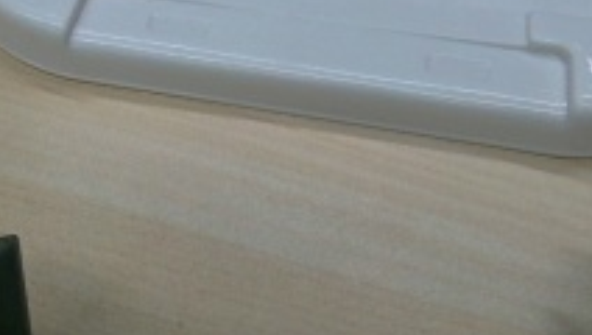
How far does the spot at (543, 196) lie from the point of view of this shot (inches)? 4.5 in
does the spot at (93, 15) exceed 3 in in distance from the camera Yes
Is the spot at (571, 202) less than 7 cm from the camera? No
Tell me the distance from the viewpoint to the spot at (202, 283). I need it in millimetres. 101 mm
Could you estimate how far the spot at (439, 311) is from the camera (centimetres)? 10.1 cm
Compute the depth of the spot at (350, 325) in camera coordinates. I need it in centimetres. 9.9 cm
